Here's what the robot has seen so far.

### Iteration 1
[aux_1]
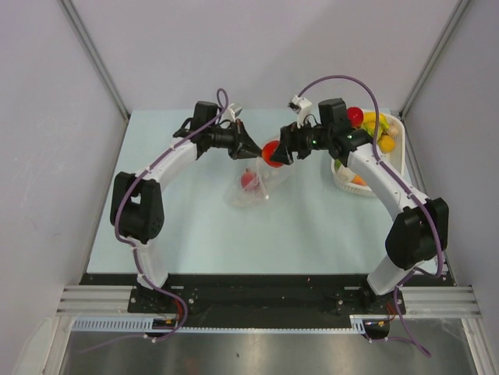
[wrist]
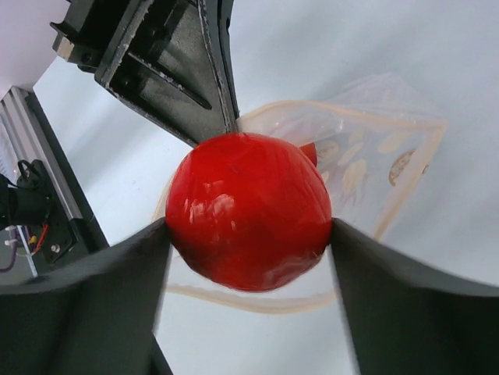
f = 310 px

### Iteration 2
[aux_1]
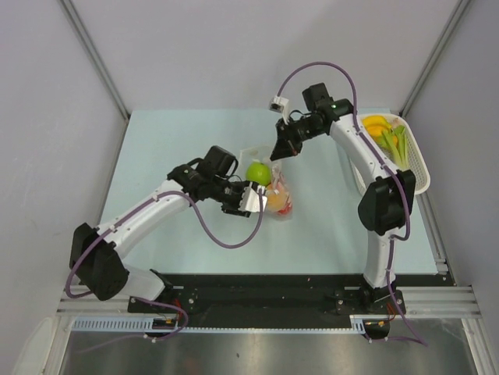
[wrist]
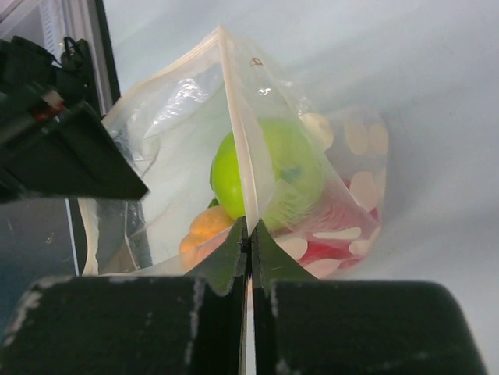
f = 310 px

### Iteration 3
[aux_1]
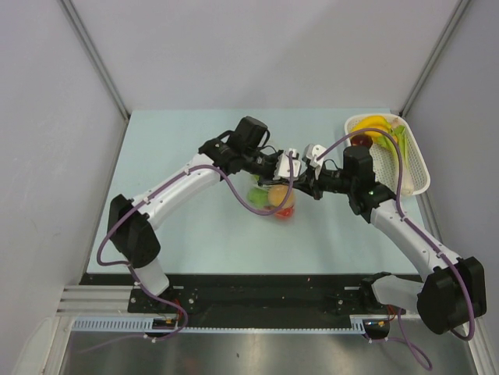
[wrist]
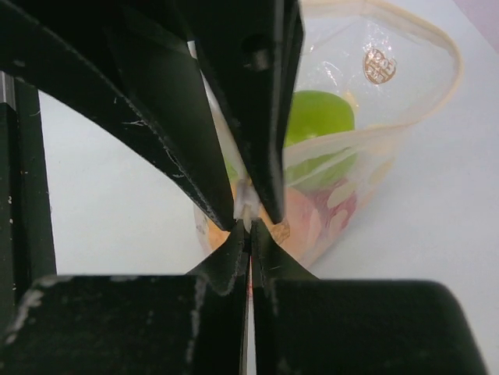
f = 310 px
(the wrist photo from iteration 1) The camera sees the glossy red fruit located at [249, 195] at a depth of 113 millimeters.
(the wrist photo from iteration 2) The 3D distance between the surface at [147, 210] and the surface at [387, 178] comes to 336 millimeters.
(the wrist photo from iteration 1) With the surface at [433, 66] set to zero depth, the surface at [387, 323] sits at -254 millimeters.
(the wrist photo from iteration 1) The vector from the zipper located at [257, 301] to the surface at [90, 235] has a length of 320 millimeters.
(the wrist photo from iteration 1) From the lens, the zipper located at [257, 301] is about 389 millimeters away.
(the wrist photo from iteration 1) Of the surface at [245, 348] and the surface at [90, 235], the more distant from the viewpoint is the surface at [90, 235].
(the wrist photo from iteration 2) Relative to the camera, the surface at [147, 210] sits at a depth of 463 millimeters.
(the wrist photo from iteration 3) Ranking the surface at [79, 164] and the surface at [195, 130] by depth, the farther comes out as the surface at [79, 164].
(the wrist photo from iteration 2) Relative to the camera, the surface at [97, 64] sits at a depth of 542 millimeters.
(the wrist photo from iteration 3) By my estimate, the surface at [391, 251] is 359 millimeters from the camera.
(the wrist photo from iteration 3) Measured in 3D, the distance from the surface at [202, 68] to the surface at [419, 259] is 365 millimeters.
